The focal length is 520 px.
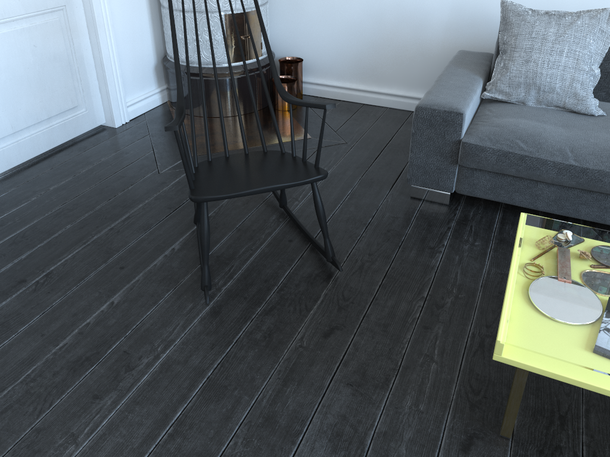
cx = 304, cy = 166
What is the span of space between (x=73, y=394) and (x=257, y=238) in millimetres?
921

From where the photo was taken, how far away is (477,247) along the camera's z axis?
7.18ft

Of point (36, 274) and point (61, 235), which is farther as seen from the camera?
point (61, 235)

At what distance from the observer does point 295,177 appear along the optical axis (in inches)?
76.3

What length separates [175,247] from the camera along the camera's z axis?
220cm

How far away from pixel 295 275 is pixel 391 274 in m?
0.37

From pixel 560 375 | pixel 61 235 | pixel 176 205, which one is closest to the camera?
pixel 560 375

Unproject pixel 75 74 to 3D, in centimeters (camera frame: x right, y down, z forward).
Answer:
(-134, -54, 307)

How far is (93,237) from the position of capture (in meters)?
2.27

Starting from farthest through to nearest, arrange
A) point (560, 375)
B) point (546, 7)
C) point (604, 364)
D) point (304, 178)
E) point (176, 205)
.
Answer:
point (604, 364) → point (546, 7) → point (176, 205) → point (304, 178) → point (560, 375)

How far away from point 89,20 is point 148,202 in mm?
1244

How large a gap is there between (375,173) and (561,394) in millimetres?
1434

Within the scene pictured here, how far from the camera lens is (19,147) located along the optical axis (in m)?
2.81

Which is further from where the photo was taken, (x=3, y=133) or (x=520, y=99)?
(x=3, y=133)

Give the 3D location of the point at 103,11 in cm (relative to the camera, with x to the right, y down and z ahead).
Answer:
(-117, -90, 306)

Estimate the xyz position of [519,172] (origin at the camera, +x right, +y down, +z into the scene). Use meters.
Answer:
(0.91, 0.03, 2.22)

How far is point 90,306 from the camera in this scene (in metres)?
1.89

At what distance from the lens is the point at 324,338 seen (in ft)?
5.73

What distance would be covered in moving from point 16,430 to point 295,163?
1237mm

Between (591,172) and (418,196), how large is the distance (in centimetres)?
75

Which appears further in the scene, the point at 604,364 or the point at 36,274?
the point at 604,364

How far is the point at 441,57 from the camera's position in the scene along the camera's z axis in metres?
3.34

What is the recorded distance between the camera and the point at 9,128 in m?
2.74
